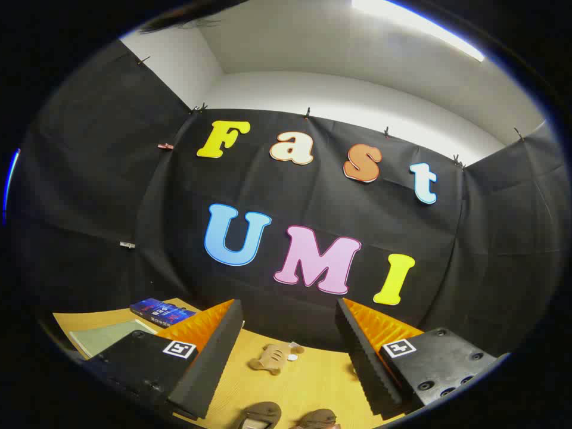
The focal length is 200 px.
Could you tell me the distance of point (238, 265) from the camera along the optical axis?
36.03 inches

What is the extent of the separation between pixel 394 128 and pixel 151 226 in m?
1.71

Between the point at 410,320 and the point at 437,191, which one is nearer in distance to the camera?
the point at 410,320

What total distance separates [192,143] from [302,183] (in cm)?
85.8

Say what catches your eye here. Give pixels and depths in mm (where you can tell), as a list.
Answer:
- pale green sheet [106,336]
- blue book [161,311]: 586 mm

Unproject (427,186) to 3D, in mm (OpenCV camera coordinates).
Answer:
(791, -193, 881)

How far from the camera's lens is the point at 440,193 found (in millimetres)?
856

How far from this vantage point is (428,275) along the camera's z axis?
2.532ft

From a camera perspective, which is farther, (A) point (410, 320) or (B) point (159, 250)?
(B) point (159, 250)

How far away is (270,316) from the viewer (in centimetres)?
82.8

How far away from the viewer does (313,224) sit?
91.1 centimetres

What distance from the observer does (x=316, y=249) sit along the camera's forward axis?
88.1 centimetres

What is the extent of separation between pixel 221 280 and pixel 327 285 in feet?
1.74

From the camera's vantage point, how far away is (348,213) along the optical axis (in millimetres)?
904

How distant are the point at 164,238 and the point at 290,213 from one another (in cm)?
79.0

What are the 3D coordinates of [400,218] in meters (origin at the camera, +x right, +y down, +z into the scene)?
(0.572, 0.021, 0.865)

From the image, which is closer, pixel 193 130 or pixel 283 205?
pixel 283 205

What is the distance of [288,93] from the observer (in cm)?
122.9
